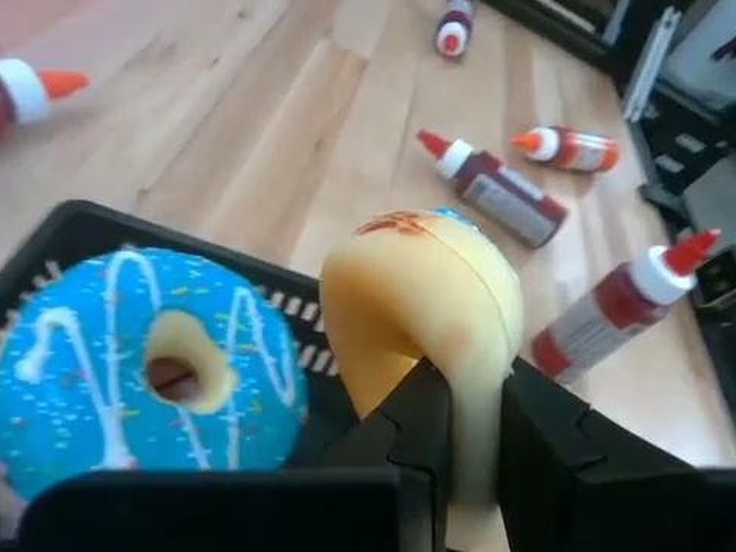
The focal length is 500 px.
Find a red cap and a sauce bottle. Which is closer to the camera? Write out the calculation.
Red cap: at (686, 255), depth ≈ 23.3 cm
Sauce bottle: at (494, 189), depth ≈ 35.0 cm
Compare the depths: 23.3 < 35.0
Answer: red cap
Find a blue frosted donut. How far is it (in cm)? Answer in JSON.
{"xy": [78, 420], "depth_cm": 12.3}
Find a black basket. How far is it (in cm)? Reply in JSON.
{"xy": [86, 230], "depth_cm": 17.4}
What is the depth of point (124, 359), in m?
0.13
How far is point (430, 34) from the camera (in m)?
0.53
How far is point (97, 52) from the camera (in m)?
0.29
